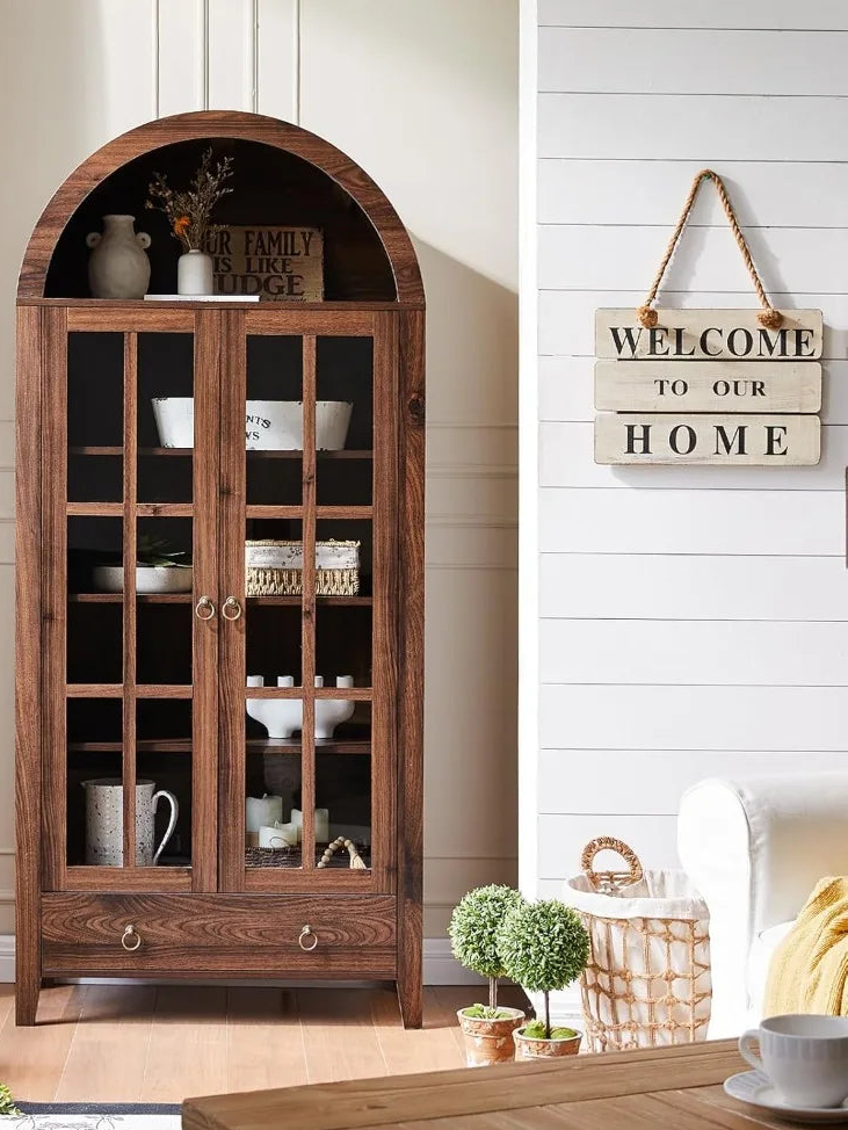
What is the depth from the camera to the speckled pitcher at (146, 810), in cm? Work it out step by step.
Edges: (85, 823), (177, 823)
Physical size across the line of sight ≈ 20.4 cm
Size in the image = 177 - 85 = 92 px
Focal length ≈ 1380 px
Depth = focal length × physical size / size in the image = 1380 × 20.4 / 92 = 306.0 cm
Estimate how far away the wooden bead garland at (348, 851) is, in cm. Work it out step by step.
Edges: (316, 865), (368, 867)
Physical size across the line of sight ≈ 11.5 cm
Size in the image = √((368 - 316)² + (867 - 865)²) = 52 px
Depth = focal length × physical size / size in the image = 1380 × 11.5 / 52 = 305.2 cm
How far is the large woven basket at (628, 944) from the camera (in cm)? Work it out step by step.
Edges: (608, 836), (641, 1049)
Physical size across the line of sight ≈ 40.2 cm
Size in the image = √((641 - 608)² + (1049 - 836)²) = 216 px
Depth = focal length × physical size / size in the image = 1380 × 40.2 / 216 = 256.8 cm
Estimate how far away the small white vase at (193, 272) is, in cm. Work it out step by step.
Edges: (195, 249), (195, 296)
Physical size across the line of sight ≈ 10.8 cm
Size in the image = 296 - 249 = 47 px
Depth = focal length × physical size / size in the image = 1380 × 10.8 / 47 = 317.1 cm
